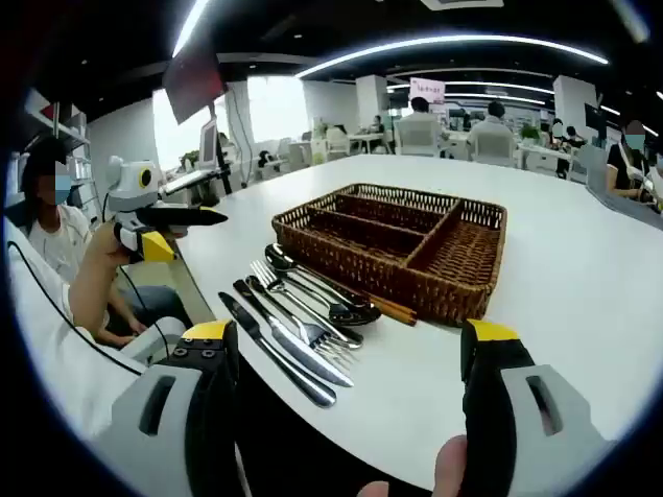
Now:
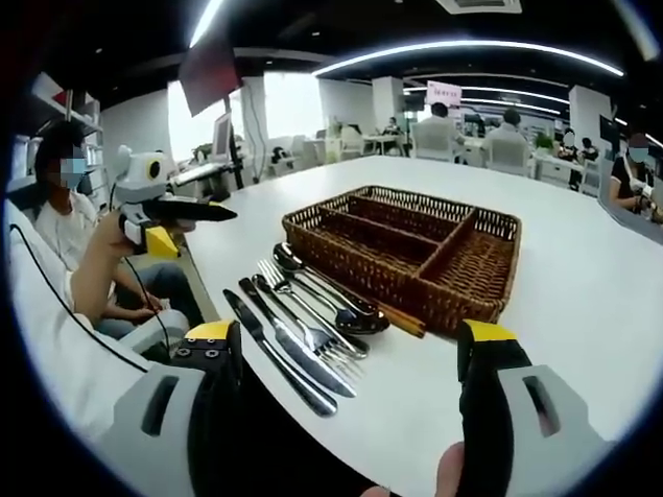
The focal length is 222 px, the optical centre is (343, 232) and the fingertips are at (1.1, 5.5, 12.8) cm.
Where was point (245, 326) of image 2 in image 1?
[242, 325]
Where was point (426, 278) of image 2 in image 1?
[414, 267]
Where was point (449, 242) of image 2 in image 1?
[435, 233]
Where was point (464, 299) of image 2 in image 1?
[451, 285]
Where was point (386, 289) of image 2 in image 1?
[376, 282]
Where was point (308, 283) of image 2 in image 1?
[301, 281]
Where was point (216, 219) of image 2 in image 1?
[208, 224]
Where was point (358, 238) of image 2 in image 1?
[347, 235]
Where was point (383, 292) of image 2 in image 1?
[373, 285]
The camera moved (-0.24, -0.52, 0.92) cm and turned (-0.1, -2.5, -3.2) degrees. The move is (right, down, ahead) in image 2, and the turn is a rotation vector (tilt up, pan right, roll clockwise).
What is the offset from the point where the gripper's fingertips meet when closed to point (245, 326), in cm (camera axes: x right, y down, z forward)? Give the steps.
Match in image 1: (242, 325)
Lens distortion: too large to triangulate
Depth by eye ≈ 22.3 cm
Right of the camera ≈ -11.4 cm
Down from the camera ≈ 11.0 cm
From the fingertips = (right, down, depth) − fingertips = (-11.4, 11.0, 22.3) − (1.1, 5.5, 12.8) = (-12.5, 5.5, 9.5) cm
Between the fingers? no
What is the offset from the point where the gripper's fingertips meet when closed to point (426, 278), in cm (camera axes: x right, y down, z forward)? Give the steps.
Match in image 1: (414, 267)
Lens distortion: small
Corrected for the turn = (414, 267) rotated by (0.1, 2.5, 3.2) degrees = (423, 271)
Disparity in y = 271 − 278 = -7 px, too small to triangulate
Depth by eye ≈ 24.0 cm
Right of the camera ≈ 9.6 cm
Down from the camera ≈ 5.3 cm
From the fingertips = (right, down, depth) − fingertips = (9.6, 5.3, 24.0) − (1.1, 5.5, 12.8) = (8.5, -0.2, 11.2) cm
Between the fingers? no
